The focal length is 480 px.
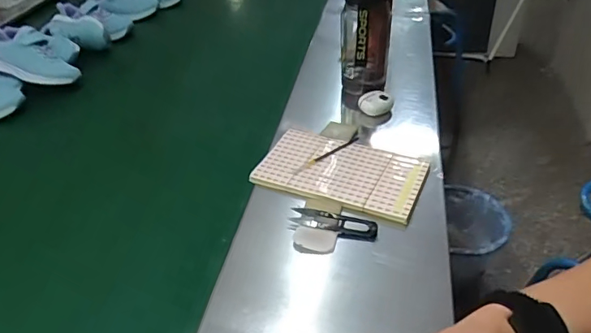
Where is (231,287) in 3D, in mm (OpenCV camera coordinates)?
(-66, 125, 497)

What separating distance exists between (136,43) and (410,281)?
0.877m

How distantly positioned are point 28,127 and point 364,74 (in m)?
0.599

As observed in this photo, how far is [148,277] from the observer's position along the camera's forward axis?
0.536m

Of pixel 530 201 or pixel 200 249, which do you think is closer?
pixel 200 249

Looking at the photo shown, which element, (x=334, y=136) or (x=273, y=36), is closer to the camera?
(x=334, y=136)

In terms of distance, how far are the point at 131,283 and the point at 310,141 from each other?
302 mm

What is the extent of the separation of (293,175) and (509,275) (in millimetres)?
994

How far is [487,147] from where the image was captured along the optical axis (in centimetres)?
182.9

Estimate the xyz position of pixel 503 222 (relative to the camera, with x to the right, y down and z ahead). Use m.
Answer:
(0.546, 0.146, 1.260)

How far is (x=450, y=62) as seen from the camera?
2.533 meters

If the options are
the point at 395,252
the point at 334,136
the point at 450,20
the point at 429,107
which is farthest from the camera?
the point at 450,20

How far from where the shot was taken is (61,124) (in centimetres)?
89.4

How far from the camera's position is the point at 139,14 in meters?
1.180

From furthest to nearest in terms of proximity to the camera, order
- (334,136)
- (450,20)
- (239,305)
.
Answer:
1. (450,20)
2. (334,136)
3. (239,305)

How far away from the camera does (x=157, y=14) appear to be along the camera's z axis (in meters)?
1.239

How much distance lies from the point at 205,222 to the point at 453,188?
2.952 ft

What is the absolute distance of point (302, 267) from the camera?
521mm

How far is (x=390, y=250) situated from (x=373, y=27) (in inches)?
14.73

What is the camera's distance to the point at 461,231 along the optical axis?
1272 millimetres

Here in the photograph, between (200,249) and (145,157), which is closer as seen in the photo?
(200,249)

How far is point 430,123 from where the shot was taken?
77.0cm

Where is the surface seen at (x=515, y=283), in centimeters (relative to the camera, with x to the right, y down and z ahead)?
(61.7, 32.8, 135.1)
